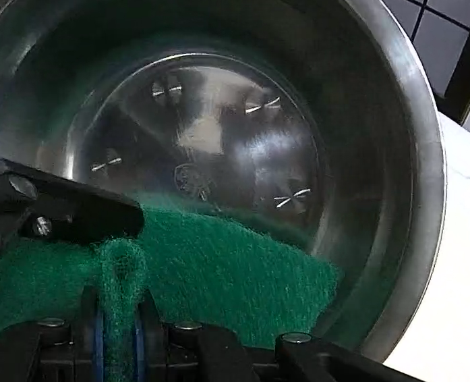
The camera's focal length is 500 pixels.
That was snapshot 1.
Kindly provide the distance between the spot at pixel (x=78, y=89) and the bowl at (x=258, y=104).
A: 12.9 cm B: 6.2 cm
B
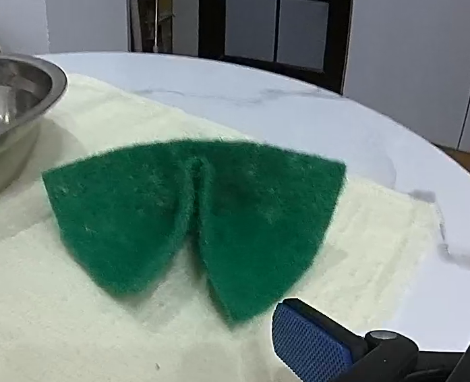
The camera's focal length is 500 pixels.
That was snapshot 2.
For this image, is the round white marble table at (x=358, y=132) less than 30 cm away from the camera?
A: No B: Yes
A
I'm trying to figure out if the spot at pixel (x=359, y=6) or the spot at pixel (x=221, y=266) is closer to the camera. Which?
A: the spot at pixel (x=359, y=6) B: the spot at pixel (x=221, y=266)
B
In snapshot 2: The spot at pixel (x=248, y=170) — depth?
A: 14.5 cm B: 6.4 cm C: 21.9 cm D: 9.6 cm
C
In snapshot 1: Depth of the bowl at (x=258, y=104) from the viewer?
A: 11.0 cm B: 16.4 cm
B
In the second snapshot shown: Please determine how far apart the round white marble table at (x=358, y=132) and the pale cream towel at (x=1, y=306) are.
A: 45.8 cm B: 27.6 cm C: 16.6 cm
B
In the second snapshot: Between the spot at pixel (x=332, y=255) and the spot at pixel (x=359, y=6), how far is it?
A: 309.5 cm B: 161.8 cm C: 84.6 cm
B
